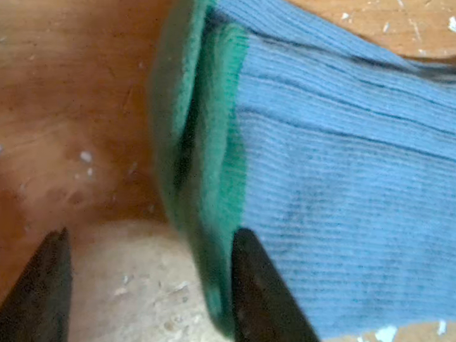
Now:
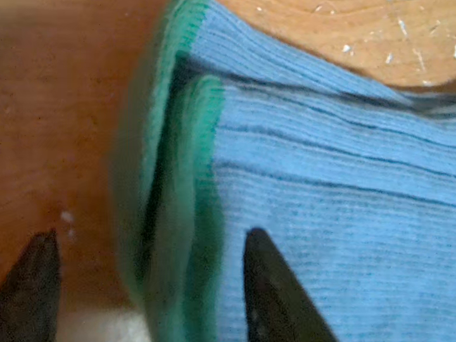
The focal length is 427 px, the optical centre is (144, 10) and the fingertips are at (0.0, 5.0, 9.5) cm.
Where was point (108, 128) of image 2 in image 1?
[126, 77]
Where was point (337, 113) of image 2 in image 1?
[349, 70]
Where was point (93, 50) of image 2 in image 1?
[109, 7]
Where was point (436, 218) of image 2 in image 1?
[441, 170]
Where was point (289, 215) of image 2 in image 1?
[305, 158]
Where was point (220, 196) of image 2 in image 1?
[243, 136]
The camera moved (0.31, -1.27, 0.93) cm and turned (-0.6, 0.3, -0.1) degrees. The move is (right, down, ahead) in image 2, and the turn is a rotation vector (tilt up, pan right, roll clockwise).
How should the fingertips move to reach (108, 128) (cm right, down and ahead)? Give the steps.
In image 1: (126, 77)
Lens distortion: small
Without the rotation = (126, 77) rotated by (0.6, -0.3, 0.1) degrees = (124, 72)
Disparity in y = 72 - 128 = -56 px
Pixels from centre = 72 - 10 = 62 px
Depth = (focal length × move down - pixels from centre × move ahead) / disparity = (427 × (-1.27) - 62 × 0.93) / (-56) = (-542.29 - 57.66) / (-56) = -599.95 / (-56) = 10.7 cm
Right of the camera ≈ -0.9 cm
Down from the camera ≈ 2.8 cm
Offset = (right, down, depth) - fingertips = (-0.9, 2.8, 10.7) - (0.0, 5.0, 9.5) = (-0.9, -2.2, 1.2) cm
Between the fingers? no
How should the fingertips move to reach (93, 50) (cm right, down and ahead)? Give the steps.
In image 1: (109, 7)
Lens distortion: small
Without the rotation = (109, 7) rotated by (0.6, -0.3, 0.1) degrees = (107, 2)
Disparity in y = 2 - 50 = -48 px
Pixels from centre = 2 - 10 = -8 px
Depth = (focal length × move down - pixels from centre × move ahead) / disparity = (427 × (-1.27) - (-8) × 0.93) / (-48) = (-542.29 - (-7.44)) / (-48) = -534.85 / (-48) = 11.1 cm
Right of the camera = (x - centre x) × depth / focal length = (93 - 144) × 11.1 / 427 = -1.3 cm
Down from the camera = (y - centre y) × depth / focal length = (50 - 10) × 11.1 / 427 = 1.0 cm
Offset = (right, down, depth) - fingertips = (-1.3, 1.0, 11.1) - (0.0, 5.0, 9.5) = (-1.3, -4.0, 1.6) cm
Between the fingers? no
